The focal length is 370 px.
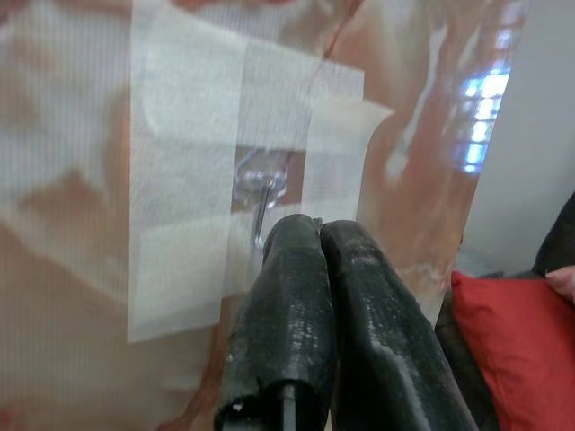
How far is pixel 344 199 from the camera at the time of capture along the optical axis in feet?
0.525

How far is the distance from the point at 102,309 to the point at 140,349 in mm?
21

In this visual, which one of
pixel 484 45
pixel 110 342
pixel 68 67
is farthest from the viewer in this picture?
pixel 484 45

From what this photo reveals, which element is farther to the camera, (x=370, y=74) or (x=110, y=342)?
(x=370, y=74)

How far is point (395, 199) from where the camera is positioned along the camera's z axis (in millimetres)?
185

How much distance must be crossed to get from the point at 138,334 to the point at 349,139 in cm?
10.6

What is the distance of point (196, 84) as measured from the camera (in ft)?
0.341

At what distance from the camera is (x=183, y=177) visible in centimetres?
11.0

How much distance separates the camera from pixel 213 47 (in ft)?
0.341

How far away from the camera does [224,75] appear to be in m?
0.108

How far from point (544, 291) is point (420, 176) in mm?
832

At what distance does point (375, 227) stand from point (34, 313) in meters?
0.142

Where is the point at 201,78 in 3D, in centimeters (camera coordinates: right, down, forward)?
(-2.4, -3.8, 10.5)

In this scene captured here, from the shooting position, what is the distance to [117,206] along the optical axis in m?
0.102

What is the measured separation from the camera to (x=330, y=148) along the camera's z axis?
0.474ft

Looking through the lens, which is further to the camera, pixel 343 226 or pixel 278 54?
pixel 278 54

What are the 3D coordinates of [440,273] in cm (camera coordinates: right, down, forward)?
(10.4, 4.3, 24.3)

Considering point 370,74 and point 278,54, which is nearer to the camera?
point 278,54

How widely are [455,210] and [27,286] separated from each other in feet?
0.720

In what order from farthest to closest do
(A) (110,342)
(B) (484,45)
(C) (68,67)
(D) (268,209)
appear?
(B) (484,45), (D) (268,209), (A) (110,342), (C) (68,67)

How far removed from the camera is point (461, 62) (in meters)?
0.187

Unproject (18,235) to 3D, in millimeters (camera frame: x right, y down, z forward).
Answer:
(-66, 7, 90)

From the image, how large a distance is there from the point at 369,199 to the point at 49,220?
128 mm
